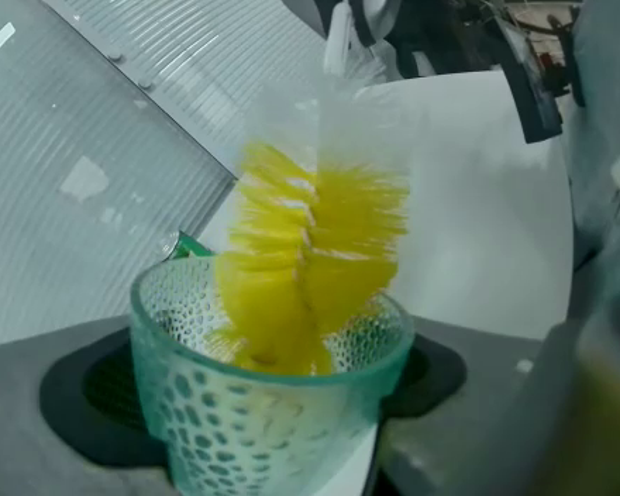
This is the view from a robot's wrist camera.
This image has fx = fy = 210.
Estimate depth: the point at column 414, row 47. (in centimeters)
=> 67.7 cm
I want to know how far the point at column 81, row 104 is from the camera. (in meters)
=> 0.210 m
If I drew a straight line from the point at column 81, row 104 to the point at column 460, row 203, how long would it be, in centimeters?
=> 67.7 cm
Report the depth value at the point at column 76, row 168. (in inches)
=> 10.0 in
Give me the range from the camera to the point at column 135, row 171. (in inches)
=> 14.1 in
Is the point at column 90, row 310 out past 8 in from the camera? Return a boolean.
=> true
